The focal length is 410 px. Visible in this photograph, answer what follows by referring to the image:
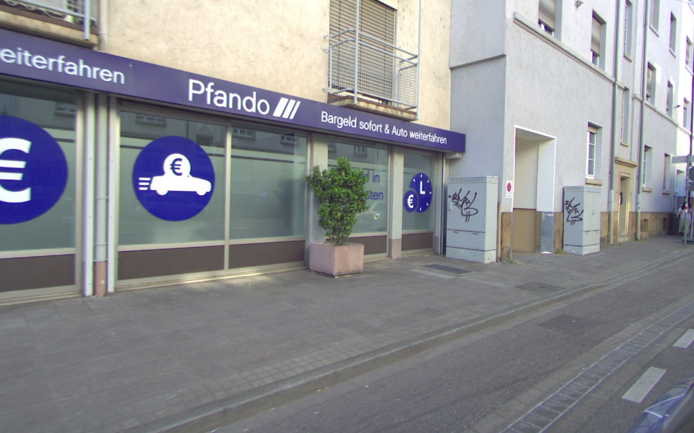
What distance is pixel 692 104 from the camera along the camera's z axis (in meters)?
24.4

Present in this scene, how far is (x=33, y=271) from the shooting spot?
4711 mm

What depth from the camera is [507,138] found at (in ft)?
31.2

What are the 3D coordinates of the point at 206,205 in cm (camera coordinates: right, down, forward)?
(-216, -17, 622)

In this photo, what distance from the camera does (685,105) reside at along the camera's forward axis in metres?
22.5

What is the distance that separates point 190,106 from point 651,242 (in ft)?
53.1

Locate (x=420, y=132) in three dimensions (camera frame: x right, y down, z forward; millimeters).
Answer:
(1541, -1725, 8800)

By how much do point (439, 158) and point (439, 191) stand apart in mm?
786

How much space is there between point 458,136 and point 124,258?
7509 millimetres

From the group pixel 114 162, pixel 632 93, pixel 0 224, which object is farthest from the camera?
pixel 632 93

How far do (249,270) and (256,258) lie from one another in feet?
0.69

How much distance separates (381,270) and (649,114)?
1621 centimetres

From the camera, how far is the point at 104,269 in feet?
16.7

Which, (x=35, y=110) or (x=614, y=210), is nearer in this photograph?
(x=35, y=110)

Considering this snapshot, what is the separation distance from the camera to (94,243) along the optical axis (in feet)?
16.6

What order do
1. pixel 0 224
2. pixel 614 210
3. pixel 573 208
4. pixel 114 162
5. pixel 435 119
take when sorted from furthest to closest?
pixel 614 210 > pixel 573 208 > pixel 435 119 > pixel 114 162 > pixel 0 224

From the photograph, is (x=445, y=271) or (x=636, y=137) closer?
(x=445, y=271)

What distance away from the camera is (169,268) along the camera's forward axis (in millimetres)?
5845

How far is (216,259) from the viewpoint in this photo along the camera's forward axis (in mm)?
6301

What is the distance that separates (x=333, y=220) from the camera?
7.04 meters

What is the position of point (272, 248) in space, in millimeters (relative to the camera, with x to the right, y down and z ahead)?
(-1277, 526, 7014)

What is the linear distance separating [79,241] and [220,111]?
2.54 meters

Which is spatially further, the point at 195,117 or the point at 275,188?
the point at 275,188
